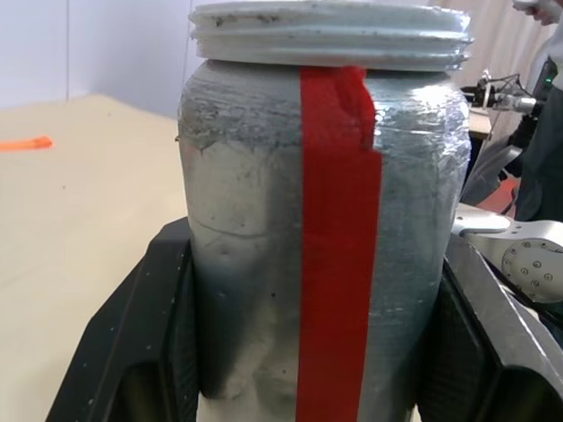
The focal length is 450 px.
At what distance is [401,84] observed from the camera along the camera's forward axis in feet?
0.201

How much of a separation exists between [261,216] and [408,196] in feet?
0.066

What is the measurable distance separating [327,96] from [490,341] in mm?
39

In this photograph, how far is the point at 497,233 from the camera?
39.0cm

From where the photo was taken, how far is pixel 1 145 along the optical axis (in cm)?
53.7

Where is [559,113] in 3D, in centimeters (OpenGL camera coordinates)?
(55.9, 19.7, -90.8)

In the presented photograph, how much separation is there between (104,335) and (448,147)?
0.180 feet

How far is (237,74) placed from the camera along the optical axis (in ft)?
0.204

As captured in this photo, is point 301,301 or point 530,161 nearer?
point 301,301

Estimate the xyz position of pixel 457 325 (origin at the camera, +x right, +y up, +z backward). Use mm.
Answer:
(26, -17, -66)

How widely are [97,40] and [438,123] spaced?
32.48 inches

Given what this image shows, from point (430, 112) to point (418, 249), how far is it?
0.019 meters

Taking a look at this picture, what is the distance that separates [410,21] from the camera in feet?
0.195

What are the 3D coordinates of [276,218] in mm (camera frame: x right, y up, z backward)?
(-1, -1, -61)

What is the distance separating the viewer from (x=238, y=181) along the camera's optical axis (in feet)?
0.202

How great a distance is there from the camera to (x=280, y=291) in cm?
6.5

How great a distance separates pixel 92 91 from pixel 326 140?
0.835 metres

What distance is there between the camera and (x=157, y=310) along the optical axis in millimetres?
66

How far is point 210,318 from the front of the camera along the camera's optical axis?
74 millimetres

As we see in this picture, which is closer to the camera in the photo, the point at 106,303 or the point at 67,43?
the point at 106,303
